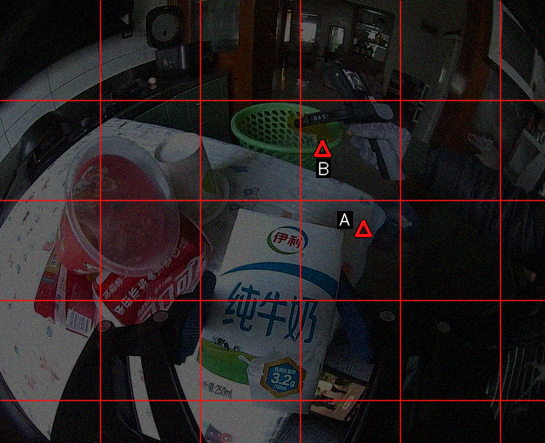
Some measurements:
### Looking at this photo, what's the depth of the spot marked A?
Estimated at 24.8 centimeters.

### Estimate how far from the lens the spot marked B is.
About 38.8 centimeters from the camera.

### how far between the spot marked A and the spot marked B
Straight line: 20.5 centimeters.

